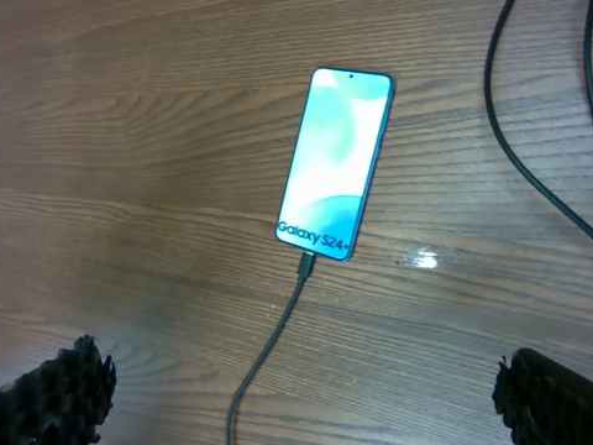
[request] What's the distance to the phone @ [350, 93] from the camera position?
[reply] 0.334 meters.
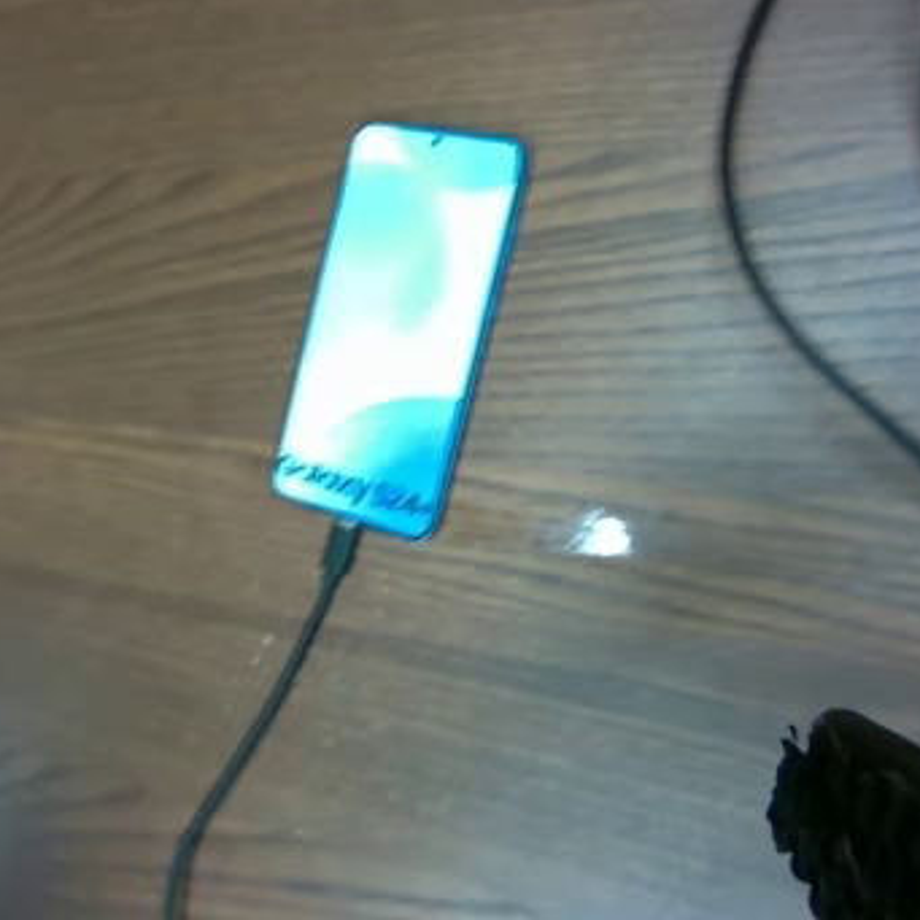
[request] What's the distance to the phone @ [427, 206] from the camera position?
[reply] 0.341 meters.
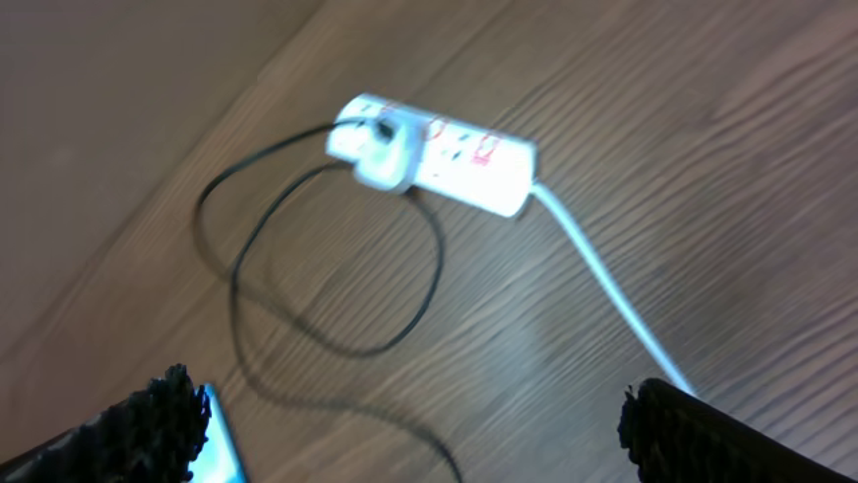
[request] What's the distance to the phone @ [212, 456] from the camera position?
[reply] 0.475 meters.
